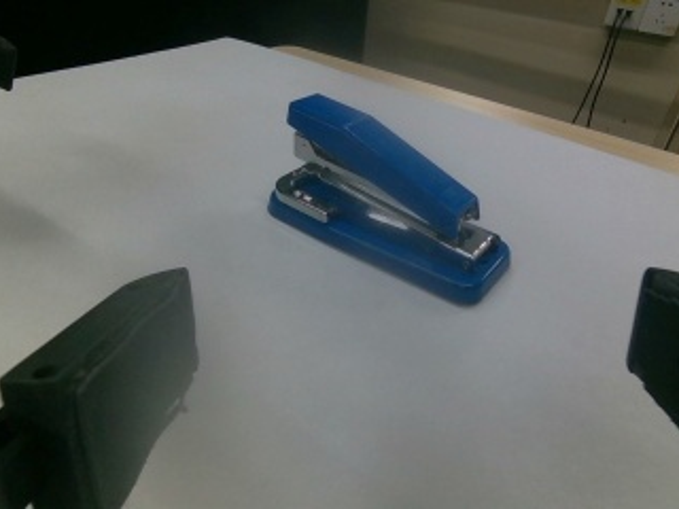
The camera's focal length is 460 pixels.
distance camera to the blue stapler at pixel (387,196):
230 millimetres
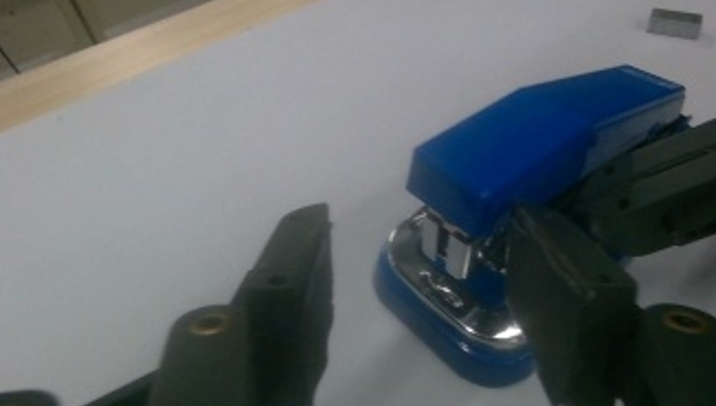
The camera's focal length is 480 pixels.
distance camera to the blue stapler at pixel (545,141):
111 millimetres
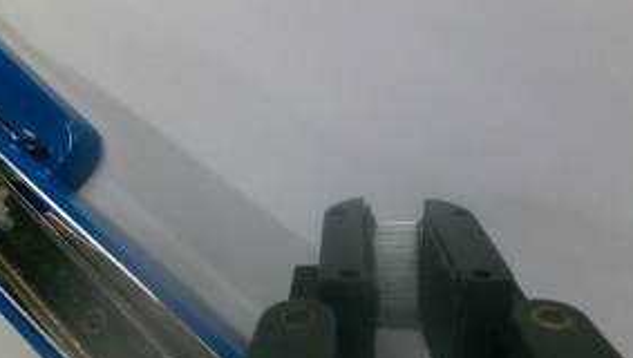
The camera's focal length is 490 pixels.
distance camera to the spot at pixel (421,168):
129 millimetres
